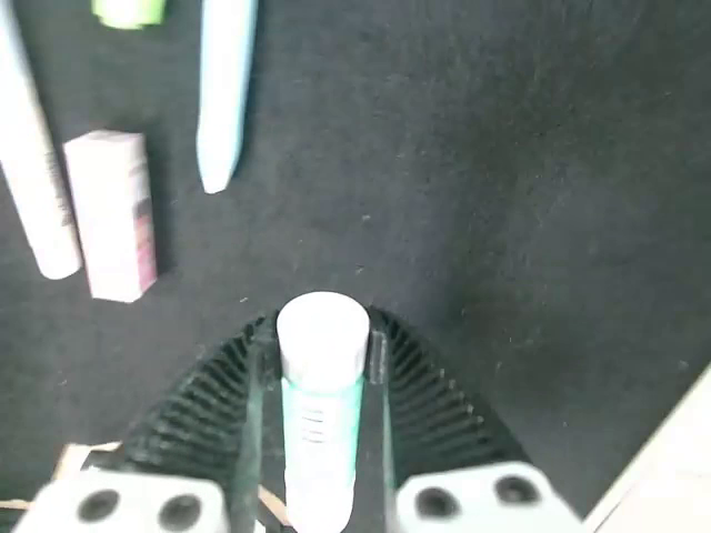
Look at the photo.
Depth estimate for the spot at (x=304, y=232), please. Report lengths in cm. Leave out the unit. 18.3
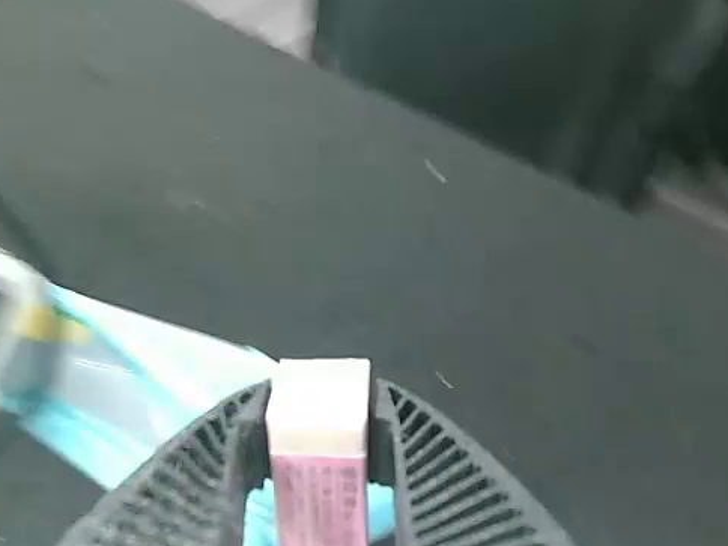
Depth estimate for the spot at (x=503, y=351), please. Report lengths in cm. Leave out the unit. 39.4
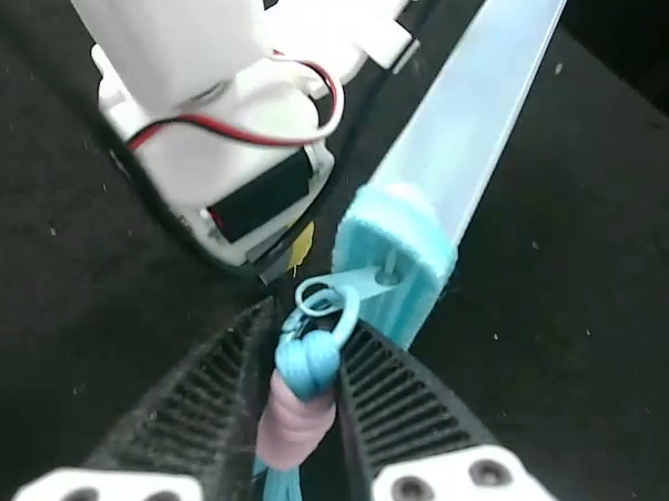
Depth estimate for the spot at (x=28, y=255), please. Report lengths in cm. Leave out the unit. 21.6
